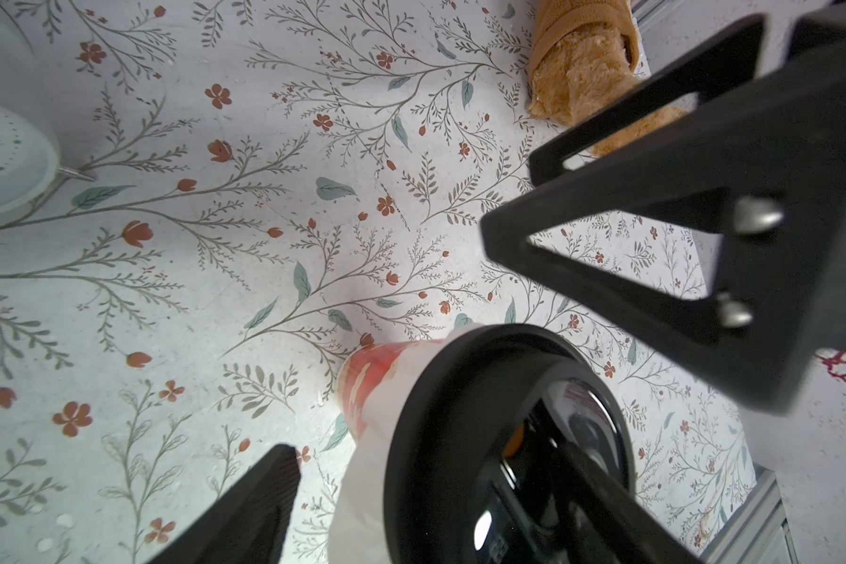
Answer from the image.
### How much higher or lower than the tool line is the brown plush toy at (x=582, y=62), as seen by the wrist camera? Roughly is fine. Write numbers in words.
up twelve centimetres

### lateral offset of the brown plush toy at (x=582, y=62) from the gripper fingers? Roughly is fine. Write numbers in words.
right fourteen centimetres

